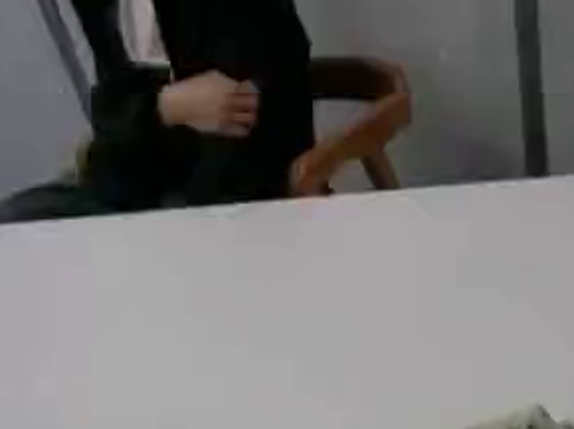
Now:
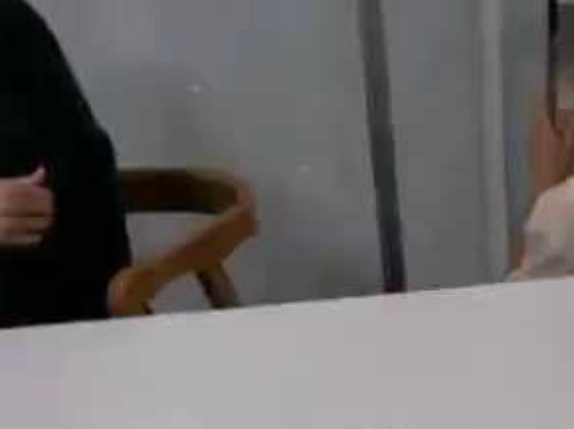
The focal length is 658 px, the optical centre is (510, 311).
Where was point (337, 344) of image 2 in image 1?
[503, 222]
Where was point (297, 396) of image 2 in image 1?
[472, 266]
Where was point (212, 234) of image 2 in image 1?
[374, 123]
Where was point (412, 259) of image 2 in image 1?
[556, 144]
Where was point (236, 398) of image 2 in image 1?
[420, 266]
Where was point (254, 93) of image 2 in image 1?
out of view
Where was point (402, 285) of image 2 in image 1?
[546, 170]
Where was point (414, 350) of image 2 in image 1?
out of view
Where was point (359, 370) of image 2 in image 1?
[525, 245]
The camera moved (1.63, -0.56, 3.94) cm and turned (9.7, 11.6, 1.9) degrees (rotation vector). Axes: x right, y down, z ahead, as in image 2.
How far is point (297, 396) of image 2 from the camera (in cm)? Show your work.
In image 1: (472, 266)
Lens distortion: small
With the camera's turn undone = (472, 266) rotated by (-9.7, -11.6, -1.9) degrees = (335, 382)
Shift in x = 335 - 297 = 38 px
Pixels from centre = 335 - 510 = -175 px
Depth = (focal length × move right - pixels from centre × move ahead) / shift = (658 × 1.63 - (-175) × 3.94) / 38 = (1072.54 - (-689.5)) / 38 = 1762.04 / 38 = 46.4 cm
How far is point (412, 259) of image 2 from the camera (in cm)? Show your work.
In image 1: (556, 144)
Lens distortion: small
With the camera's turn undone = (556, 144) rotated by (-9.7, -11.6, -1.9) degrees = (419, 259)
Shift in x = 419 - 412 = 7 px, too small to triangulate
Depth ≈ 191.1 cm
